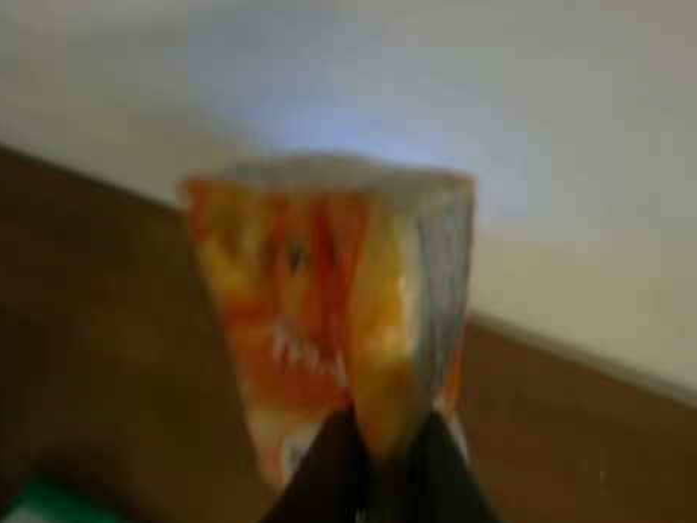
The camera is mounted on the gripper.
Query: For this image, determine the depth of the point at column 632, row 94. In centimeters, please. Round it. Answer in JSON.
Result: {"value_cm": 22}
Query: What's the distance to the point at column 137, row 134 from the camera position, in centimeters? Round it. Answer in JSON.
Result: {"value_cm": 42}
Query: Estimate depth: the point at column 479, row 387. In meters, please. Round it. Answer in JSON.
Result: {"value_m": 0.43}
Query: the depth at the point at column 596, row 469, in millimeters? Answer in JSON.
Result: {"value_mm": 397}
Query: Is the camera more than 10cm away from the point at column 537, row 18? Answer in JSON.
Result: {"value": true}
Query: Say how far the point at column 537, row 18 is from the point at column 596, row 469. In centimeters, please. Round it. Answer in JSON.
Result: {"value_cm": 36}
